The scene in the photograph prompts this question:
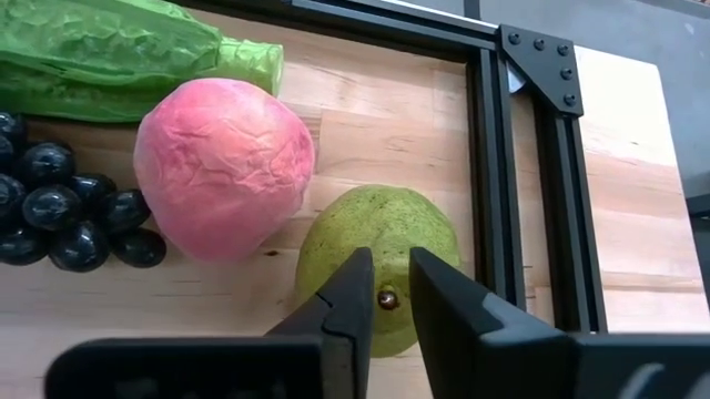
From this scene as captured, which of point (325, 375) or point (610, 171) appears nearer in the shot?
point (325, 375)

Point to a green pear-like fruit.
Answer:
(377, 249)

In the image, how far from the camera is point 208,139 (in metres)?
0.134

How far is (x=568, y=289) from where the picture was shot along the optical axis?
22.4 centimetres

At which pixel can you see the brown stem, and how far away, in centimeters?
(387, 298), 11.2 centimeters

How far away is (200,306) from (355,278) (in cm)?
13.7

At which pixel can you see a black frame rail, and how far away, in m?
[488, 166], 0.229 m

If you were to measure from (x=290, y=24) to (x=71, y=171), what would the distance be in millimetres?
150

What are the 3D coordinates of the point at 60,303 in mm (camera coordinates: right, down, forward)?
(-144, 50, 169)

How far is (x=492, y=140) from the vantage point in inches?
9.18

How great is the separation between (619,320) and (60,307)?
32.7 cm

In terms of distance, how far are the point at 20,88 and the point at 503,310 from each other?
210 mm

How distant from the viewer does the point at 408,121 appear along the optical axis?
24.1 cm

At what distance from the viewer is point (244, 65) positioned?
0.553 ft

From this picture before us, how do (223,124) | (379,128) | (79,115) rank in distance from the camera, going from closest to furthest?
(223,124) → (79,115) → (379,128)

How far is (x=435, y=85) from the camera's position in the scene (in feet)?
0.829

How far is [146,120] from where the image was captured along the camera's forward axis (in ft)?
0.465

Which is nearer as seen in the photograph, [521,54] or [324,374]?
[324,374]

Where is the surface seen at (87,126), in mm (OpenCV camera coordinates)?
(-145, -38, 187)

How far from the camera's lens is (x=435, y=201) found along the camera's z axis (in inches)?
9.09
